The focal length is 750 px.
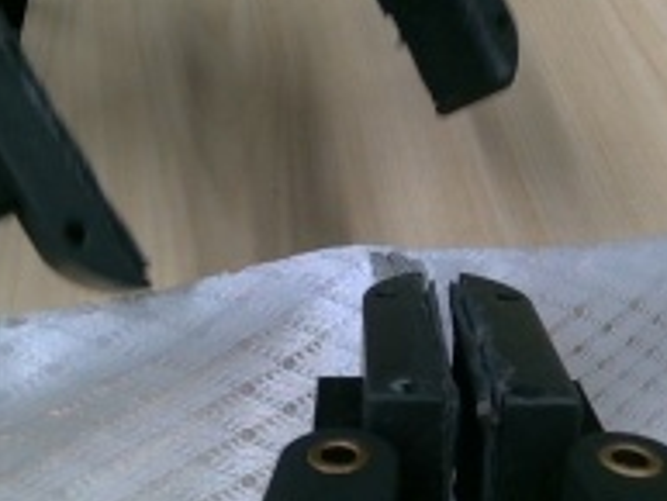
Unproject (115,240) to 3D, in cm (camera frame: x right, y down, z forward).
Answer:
(-3.1, -0.1, 10.7)

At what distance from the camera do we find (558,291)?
164 millimetres

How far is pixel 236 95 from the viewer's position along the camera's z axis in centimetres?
23.4

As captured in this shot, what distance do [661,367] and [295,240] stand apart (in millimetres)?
93

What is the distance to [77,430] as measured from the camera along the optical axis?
169 millimetres

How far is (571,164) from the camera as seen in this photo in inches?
7.70

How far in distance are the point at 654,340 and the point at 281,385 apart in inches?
3.20

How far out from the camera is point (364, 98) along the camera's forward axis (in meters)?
0.224

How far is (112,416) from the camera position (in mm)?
168

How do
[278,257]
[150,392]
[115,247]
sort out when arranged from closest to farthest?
1. [115,247]
2. [150,392]
3. [278,257]

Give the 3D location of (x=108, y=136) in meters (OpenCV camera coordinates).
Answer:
(-0.067, -0.034, 0.230)

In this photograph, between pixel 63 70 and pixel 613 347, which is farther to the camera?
pixel 63 70

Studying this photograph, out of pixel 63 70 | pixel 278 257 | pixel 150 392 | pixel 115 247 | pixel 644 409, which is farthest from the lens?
pixel 63 70

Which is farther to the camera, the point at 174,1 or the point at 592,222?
the point at 174,1

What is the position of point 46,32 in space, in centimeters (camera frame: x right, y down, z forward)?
(-10.0, -7.6, 26.9)

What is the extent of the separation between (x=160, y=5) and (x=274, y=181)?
0.100m

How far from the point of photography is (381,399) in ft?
0.237

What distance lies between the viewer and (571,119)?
20.5 cm

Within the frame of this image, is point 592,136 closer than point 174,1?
Yes

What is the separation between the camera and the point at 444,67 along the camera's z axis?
0.151m

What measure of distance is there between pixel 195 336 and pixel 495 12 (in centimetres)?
9.4

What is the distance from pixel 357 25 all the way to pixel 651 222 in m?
0.116

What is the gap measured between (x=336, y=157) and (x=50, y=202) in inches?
4.54
